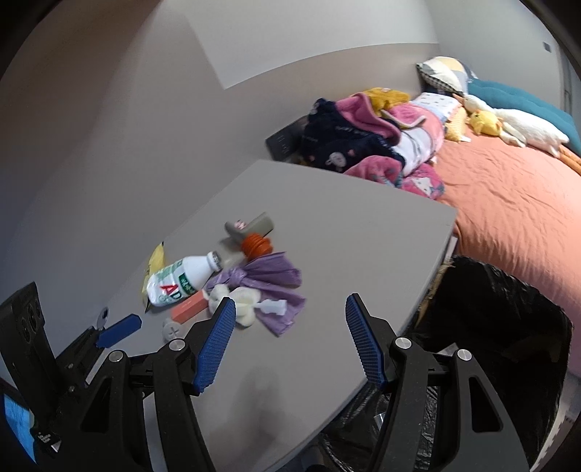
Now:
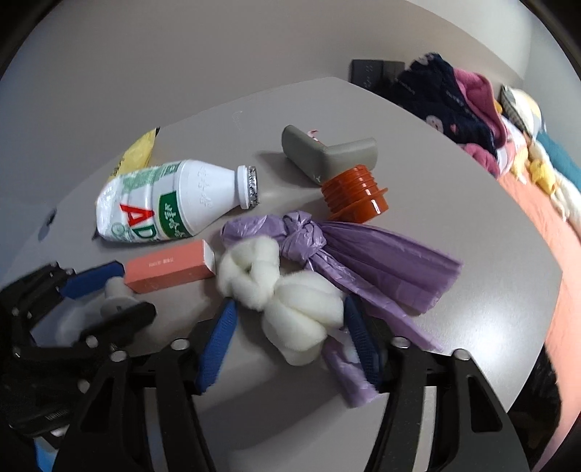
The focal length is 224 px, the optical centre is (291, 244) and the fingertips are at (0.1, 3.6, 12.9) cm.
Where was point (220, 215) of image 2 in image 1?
[208, 277]
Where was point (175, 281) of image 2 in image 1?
[196, 312]
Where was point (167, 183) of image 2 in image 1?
[180, 270]
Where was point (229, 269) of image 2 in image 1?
[210, 302]
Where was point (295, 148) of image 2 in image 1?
[232, 234]
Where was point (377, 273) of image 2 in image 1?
[268, 276]
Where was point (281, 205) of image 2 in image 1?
[233, 264]
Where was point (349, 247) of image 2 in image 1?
[255, 271]
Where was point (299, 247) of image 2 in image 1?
[234, 280]
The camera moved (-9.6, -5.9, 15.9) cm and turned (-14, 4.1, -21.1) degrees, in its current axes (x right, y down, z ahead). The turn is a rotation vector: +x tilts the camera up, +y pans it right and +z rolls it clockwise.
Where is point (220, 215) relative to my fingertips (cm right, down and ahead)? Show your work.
Match in image 1: (208, 277)
Lens distortion: too large to triangulate
Depth ≈ 16.0 cm
Right of the camera ≈ -5.2 cm
Down from the camera ≈ -2.2 cm
From the fingertips = (right, down, depth) - fingertips = (-5.2, -2.2, 16.0) - (0.1, 3.6, 12.9) = (-5.3, -5.8, 3.1) cm
Between the fingers? no
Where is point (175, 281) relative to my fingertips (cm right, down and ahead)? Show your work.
Match in image 1: (196, 312)
Lens distortion: large, but it has little effect on this depth
With the camera's turn undone = (196, 312) rotated by (14, -4.1, 21.1) degrees = (171, 216)
Shift in y = 216 - 281 = -65 px
Pixels from centre = 216 - 244 = -28 px
Depth = (focal length · move down - pixels from centre · move ahead) / shift = (224 · (-5.9) - (-28) · 15.9) / (-65) = (-1321.6 - (-445.2)) / (-65) = -876.4 / (-65) = 13.5 cm
Right of the camera ≈ -7.8 cm
Down from the camera ≈ 2.5 cm
From the fingertips = (right, down, depth) - fingertips = (-7.8, 2.5, 13.5) - (0.1, 3.6, 12.9) = (-7.9, -1.1, 0.6) cm
Between the fingers? no
